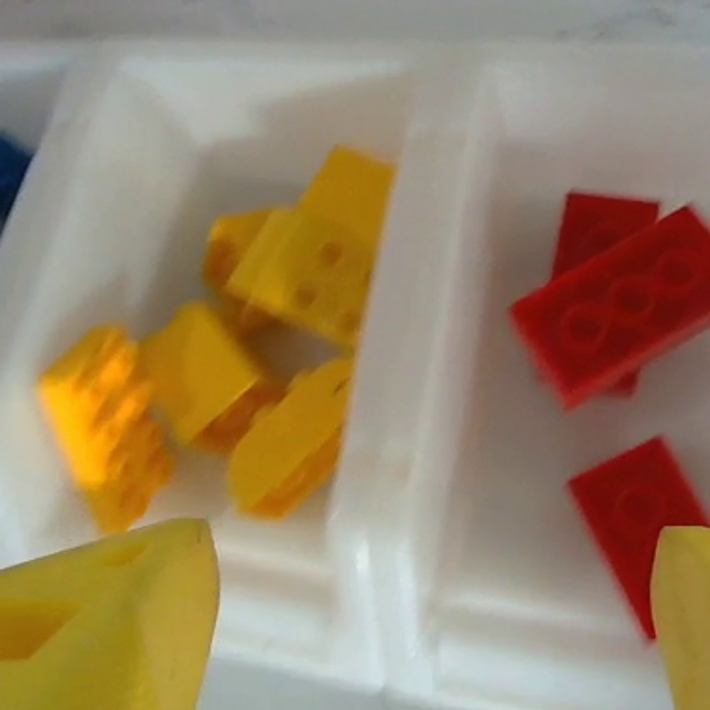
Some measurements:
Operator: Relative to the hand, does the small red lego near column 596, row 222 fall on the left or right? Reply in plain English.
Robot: I'm going with right.
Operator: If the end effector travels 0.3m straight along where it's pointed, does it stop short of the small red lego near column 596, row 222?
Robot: No
